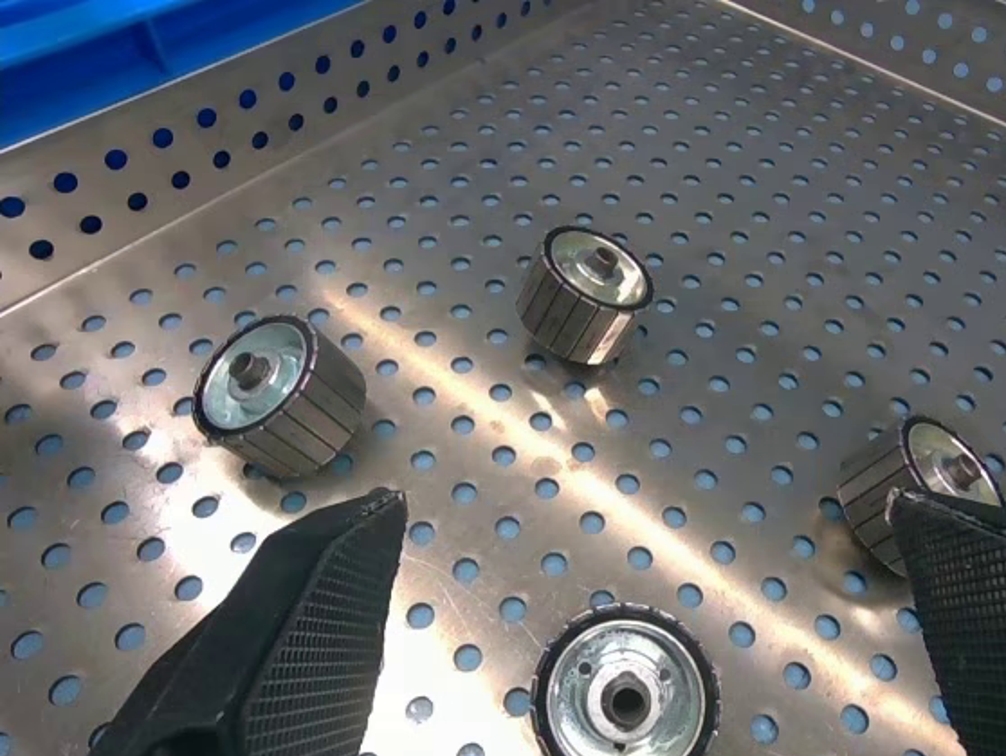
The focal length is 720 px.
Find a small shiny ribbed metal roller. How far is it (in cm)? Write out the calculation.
Pixel: (586, 289)
Edges: (531, 267), (635, 325)
Apparent size = sqrt((635 - 531)^2 + (325 - 267)^2) = 119 px
True size: about 3.5 cm
Depth = focal length * true size / apparent size = 720 * 3.5 / 119 = 21.2 cm
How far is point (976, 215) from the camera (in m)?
0.296
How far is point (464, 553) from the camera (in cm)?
19.0
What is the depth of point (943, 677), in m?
0.089
